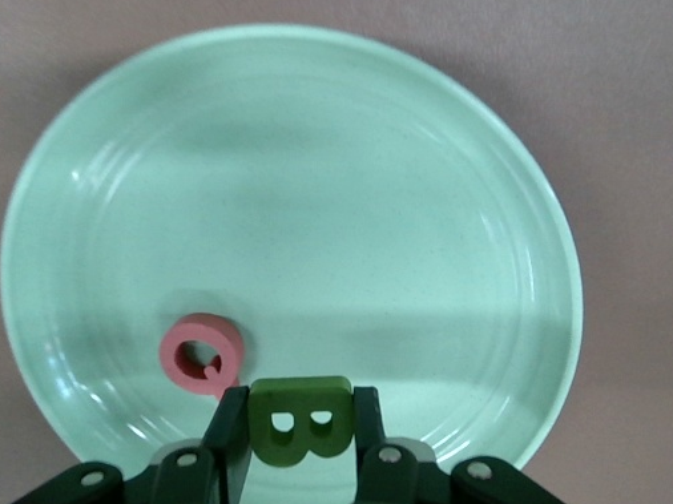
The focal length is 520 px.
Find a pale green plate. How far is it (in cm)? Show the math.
Location: (297, 184)
Endpoints: (1, 254), (571, 242)
Size in pixels = √((571 − 1)² + (254 − 242)²) = 570 px
Physical size ≈ 18.6 cm
Distance from the camera = focal length × physical size / size in pixels = 520 × 18.6 / 570 = 17.0 cm
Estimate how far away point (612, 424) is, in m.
0.20
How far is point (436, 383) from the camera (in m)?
0.20
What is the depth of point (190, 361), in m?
0.21
